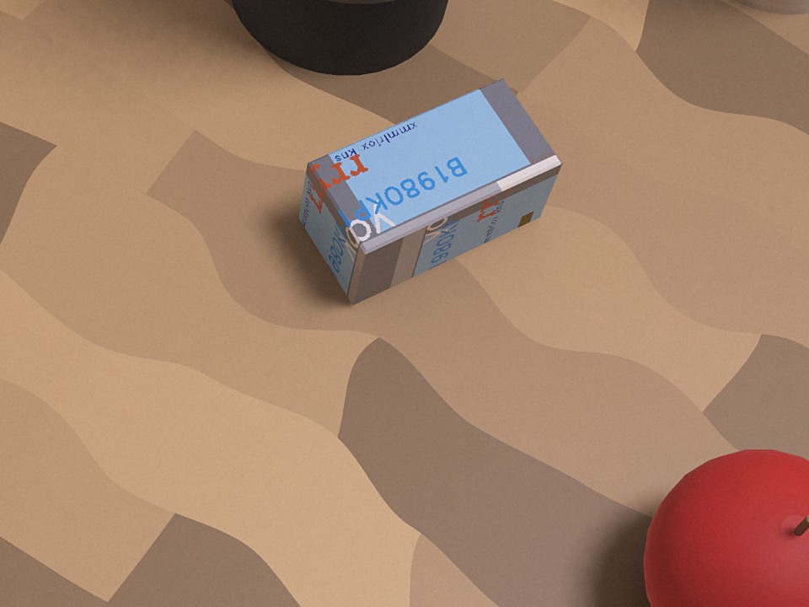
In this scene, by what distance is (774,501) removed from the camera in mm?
457

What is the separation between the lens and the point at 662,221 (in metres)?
0.562

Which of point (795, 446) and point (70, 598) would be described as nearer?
point (70, 598)

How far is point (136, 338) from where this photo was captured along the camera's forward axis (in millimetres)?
518

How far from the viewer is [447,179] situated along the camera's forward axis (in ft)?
1.696

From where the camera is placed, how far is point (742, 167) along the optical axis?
576mm

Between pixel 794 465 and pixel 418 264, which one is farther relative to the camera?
pixel 418 264

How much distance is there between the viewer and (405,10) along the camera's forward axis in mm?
547

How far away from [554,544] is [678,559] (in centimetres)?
5.4

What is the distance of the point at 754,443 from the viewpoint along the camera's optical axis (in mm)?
530

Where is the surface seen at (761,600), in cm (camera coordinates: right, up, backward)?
(9.4, -7.8, -44.9)

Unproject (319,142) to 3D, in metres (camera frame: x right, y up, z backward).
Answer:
(-0.028, 0.053, -0.558)

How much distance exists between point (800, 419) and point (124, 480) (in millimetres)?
210

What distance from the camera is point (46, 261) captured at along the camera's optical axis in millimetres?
526

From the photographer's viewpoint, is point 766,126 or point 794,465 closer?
point 794,465

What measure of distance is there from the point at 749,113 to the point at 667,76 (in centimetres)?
3.1

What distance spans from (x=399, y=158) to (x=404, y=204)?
16 mm
